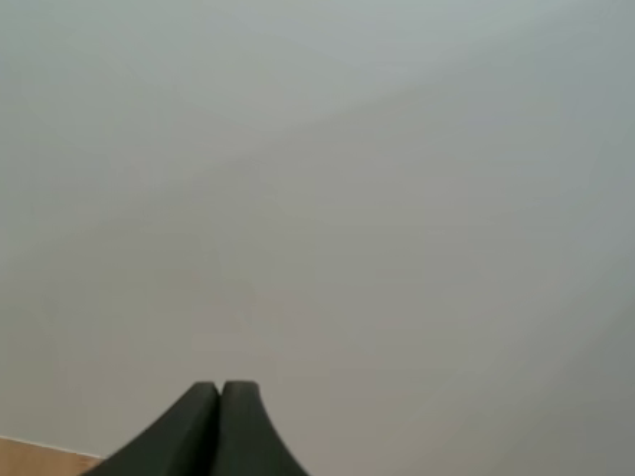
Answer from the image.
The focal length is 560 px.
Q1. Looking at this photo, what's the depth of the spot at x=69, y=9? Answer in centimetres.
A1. Estimated at 37.6 cm.

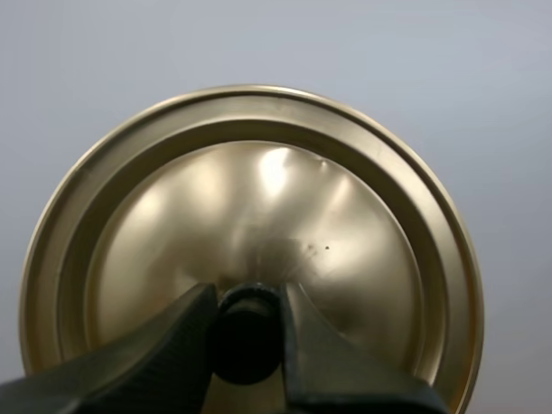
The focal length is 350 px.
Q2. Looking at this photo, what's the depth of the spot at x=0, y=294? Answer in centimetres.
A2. Estimated at 43.9 cm.

